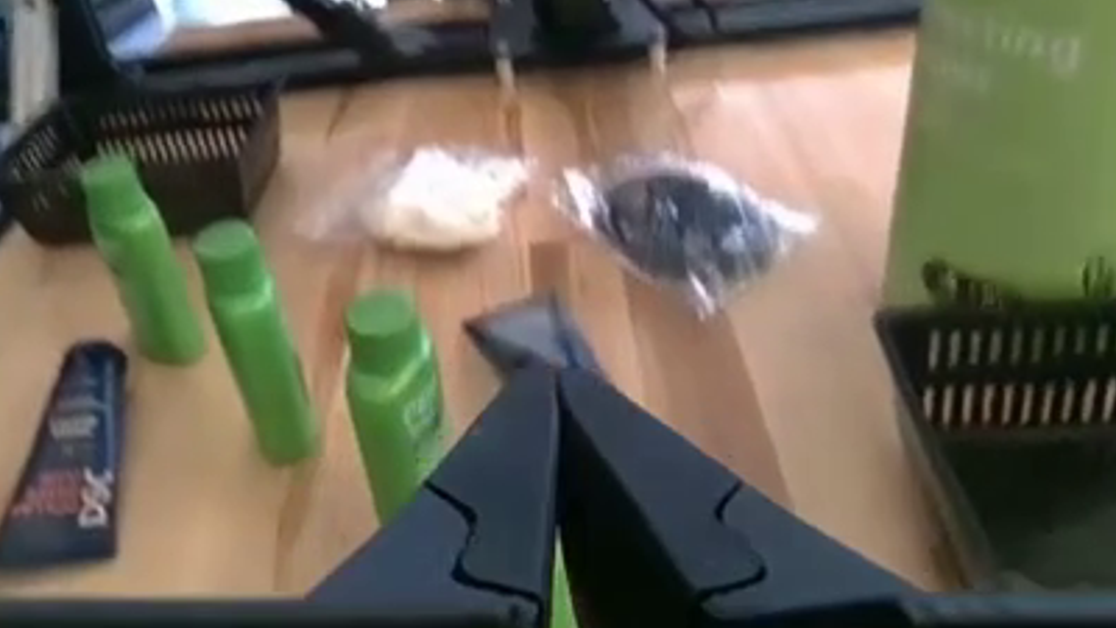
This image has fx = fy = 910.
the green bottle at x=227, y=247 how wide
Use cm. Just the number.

2.5

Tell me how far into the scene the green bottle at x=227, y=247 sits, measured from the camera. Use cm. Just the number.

31.9

